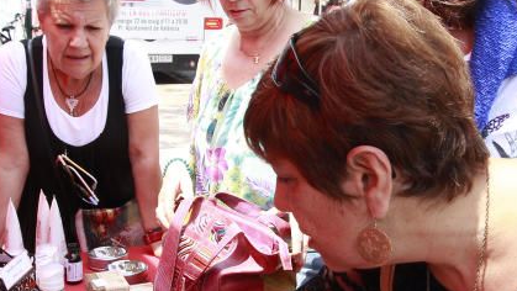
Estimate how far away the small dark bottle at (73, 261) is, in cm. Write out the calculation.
Endpoints: (72, 243), (75, 283)
Real size ≈ 13.1 cm
Apparent size = sqrt((75 - 72)^2 + (283 - 243)^2) = 40 px
Focal length ≈ 750 px
Depth = focal length * real size / apparent size = 750 * 13.1 / 40 = 245.6 cm
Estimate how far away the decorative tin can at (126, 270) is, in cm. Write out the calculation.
Endpoints: (107, 270), (148, 270)
Real size ≈ 13.0 cm
Apparent size = 148 - 107 = 41 px
Depth = focal length * real size / apparent size = 750 * 13.0 / 41 = 237.8 cm
